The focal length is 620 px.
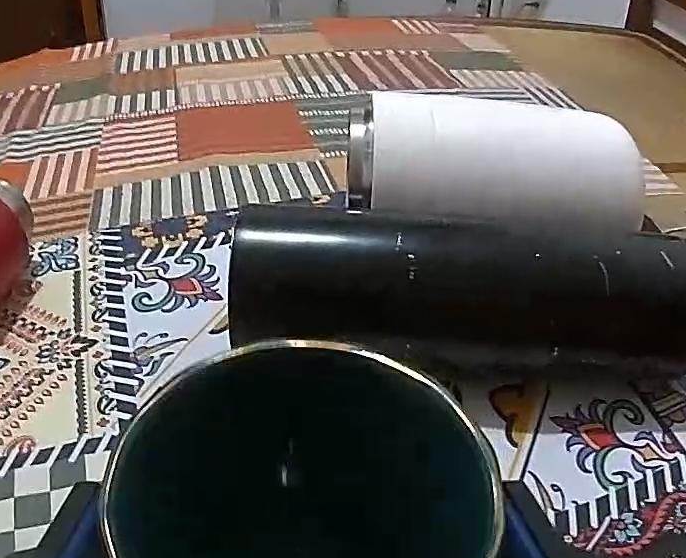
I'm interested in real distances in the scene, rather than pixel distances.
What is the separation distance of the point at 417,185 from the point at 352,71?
0.857m

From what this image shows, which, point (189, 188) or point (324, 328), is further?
point (189, 188)

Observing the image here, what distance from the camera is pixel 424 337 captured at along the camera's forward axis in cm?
21.9

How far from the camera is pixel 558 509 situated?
0.200 meters

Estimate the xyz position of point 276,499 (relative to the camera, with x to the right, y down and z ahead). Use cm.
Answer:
(-1.6, 5.4, 14.5)

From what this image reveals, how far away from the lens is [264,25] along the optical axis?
1267 millimetres

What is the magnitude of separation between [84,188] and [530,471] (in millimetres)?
667

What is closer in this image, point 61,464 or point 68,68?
point 61,464

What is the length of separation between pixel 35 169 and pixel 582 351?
0.767 metres

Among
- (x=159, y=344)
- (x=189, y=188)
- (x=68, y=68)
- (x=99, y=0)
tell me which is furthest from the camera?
(x=99, y=0)

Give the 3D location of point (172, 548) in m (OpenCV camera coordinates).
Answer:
(-0.035, 0.056, 0.117)

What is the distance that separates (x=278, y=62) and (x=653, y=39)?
1.101 meters

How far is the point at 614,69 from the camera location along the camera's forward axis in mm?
1224

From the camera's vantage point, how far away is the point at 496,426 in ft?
0.758

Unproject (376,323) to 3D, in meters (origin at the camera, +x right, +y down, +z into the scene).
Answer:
(0.012, 0.015, 0.215)

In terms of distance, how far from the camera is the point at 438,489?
0.123m

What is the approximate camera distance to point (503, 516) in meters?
0.099

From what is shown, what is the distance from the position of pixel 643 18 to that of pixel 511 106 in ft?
5.319

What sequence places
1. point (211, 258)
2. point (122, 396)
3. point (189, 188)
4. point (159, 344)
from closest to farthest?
point (122, 396), point (159, 344), point (211, 258), point (189, 188)

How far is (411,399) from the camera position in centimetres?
12.8

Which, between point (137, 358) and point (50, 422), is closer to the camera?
point (50, 422)

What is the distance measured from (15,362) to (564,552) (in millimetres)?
247

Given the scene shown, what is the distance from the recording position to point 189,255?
315 mm
